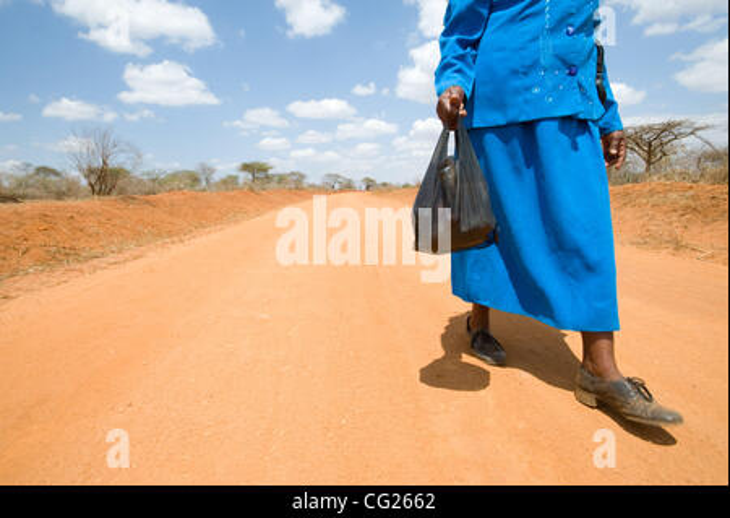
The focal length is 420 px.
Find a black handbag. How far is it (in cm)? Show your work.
Pixel: (453, 200)
Opposite edges: (450, 252), (459, 120)
Apparent size = √((459 - 450)² + (252 - 120)²) = 132 px
Physical size ≈ 32.9 cm
Depth = focal length × physical size / apparent size = 420 × 32.9 / 132 = 104.7 cm
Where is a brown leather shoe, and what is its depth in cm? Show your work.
Pixel: (623, 398)
Opposite edges: (576, 380), (682, 421)
Apparent size = √((682 - 576)² + (421 - 380)²) = 114 px
Physical size ≈ 26.7 cm
Depth = focal length × physical size / apparent size = 420 × 26.7 / 114 = 98.4 cm
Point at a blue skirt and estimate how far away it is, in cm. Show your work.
Pixel: (545, 226)
Opposite edges: (537, 120), (550, 325)
Apparent size = √((550 - 537)² + (325 - 120)²) = 205 px
Physical size ≈ 55.3 cm
Depth = focal length × physical size / apparent size = 420 × 55.3 / 205 = 113.3 cm
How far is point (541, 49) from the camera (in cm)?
109.9
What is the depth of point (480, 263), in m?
1.274
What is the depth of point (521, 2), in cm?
114.2
